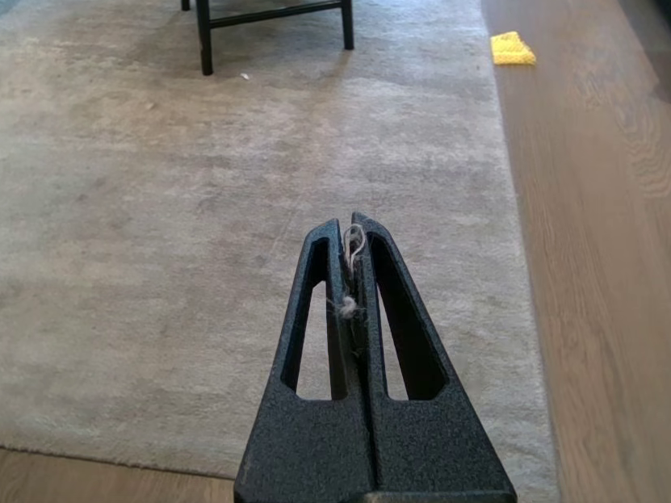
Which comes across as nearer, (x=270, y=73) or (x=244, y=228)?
(x=244, y=228)

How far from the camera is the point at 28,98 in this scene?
1.29m

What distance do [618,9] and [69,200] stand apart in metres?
1.69

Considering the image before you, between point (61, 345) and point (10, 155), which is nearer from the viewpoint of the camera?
point (61, 345)

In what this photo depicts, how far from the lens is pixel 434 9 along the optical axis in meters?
1.65

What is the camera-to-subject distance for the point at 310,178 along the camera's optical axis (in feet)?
3.69

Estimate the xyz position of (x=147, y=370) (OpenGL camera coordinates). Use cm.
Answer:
(-30.7, -19.3, -82.5)

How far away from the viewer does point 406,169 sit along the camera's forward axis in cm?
115.3

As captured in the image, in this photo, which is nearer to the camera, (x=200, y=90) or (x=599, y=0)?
(x=200, y=90)

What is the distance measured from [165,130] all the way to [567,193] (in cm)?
90.6

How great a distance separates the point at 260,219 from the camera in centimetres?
104.3

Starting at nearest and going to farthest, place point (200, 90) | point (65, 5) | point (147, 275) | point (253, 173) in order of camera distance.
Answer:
1. point (147, 275)
2. point (253, 173)
3. point (200, 90)
4. point (65, 5)

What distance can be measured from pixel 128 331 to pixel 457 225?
646 mm

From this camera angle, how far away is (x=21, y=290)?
0.92 meters

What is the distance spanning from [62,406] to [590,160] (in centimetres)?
116.8

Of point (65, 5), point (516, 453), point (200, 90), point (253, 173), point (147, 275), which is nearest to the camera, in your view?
point (516, 453)

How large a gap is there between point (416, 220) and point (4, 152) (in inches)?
37.02

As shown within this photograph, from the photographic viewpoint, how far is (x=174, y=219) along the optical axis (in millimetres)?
1036

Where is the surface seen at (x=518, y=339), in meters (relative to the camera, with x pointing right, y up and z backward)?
(0.303, -0.147, -0.889)

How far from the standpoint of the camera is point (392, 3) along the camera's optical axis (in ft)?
5.43

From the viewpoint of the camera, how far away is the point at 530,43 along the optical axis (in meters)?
1.54

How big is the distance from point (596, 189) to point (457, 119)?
34.5 centimetres

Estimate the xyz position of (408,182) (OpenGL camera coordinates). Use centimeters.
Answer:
(15.2, 14.6, -112.7)
